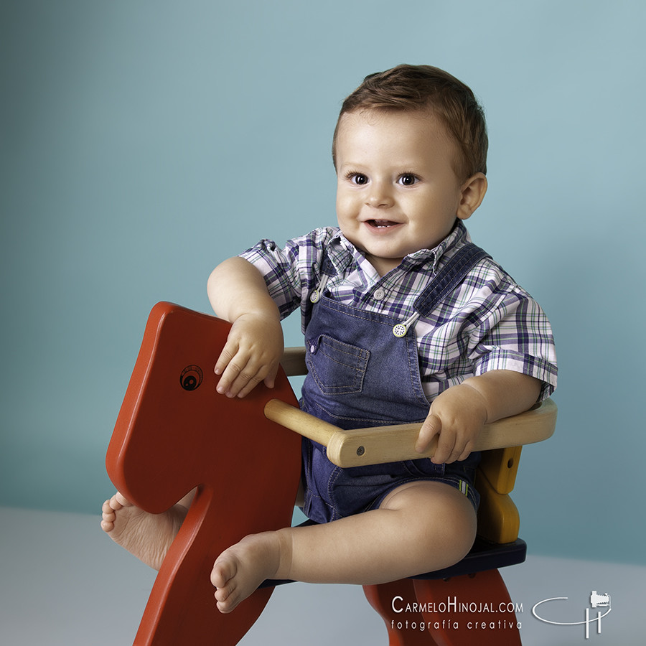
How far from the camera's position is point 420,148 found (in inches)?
40.8

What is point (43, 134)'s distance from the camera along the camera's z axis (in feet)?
6.07

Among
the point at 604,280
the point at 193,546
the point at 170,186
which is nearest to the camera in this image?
the point at 193,546

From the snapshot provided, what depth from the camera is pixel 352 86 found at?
5.48 feet

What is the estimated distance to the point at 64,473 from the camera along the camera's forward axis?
1823 millimetres

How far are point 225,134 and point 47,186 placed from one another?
414mm

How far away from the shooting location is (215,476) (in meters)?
0.94

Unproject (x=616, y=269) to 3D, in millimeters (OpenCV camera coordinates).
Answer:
(514, -94, 1544)

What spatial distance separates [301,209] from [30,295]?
64 cm

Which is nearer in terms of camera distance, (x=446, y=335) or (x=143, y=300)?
(x=446, y=335)

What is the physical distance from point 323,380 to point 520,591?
65cm

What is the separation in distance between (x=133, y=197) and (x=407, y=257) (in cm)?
94

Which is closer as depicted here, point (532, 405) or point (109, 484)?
point (532, 405)

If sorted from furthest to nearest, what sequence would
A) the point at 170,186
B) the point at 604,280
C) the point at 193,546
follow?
the point at 170,186
the point at 604,280
the point at 193,546

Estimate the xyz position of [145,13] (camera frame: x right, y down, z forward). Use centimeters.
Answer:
(-36, -62, 178)

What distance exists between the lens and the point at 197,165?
1.80m

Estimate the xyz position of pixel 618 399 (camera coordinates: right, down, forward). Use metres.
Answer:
(0.53, 0.14, 1.57)

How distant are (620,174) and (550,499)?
605 millimetres

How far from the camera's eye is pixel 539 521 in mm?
1654

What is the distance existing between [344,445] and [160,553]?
0.37 meters

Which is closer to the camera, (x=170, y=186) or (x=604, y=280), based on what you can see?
(x=604, y=280)

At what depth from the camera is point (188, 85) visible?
1.78 m

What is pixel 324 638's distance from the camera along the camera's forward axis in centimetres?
136
